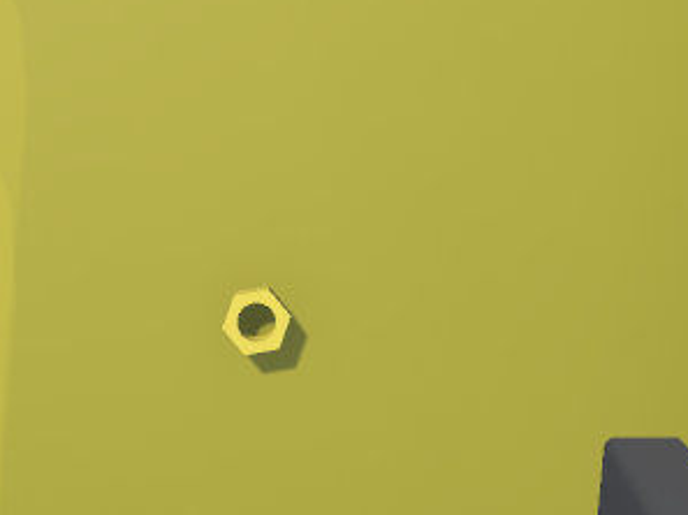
1. Judging from the image, how far is the nut located at (244, 337) from the bin located at (309, 49)?
About 0.05m.
2. What distance separates the bin located at (309, 49) from the camera?
I'd say 0.16m.
3. Distance of the spot at (652, 228) from the lens?
The spot at (652, 228) sits about 0.17m away.
4. Give an estimate of the distance between the spot at (464, 184) and the spot at (181, 107).
About 0.05m.
5. What depth does the camera see the nut located at (244, 337) at?
That's 0.16m.
